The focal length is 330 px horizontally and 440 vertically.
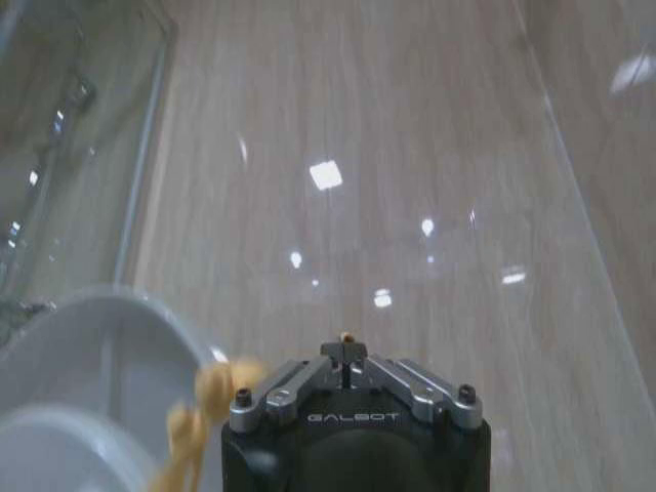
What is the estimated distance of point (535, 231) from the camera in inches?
23.95

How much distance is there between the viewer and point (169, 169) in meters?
1.027

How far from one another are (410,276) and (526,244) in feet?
0.702

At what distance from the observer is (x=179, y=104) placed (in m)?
1.122

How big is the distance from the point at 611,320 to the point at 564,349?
7.8 centimetres

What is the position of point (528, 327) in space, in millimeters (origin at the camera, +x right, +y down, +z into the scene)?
(337, 97, 562)

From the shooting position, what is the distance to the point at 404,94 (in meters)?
0.816

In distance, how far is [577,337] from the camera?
53.1 cm

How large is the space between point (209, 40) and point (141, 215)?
544mm

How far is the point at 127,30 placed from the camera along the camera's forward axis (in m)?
1.145

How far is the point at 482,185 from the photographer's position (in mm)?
674

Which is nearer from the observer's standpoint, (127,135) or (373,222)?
(373,222)

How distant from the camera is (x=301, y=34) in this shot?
1022 millimetres

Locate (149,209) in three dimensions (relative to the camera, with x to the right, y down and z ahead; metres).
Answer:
(-0.552, -0.095, 0.999)

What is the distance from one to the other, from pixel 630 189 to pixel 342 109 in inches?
23.83

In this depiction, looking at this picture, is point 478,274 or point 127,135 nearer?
point 478,274

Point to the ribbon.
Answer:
(211, 395)

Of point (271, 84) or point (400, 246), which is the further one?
point (271, 84)
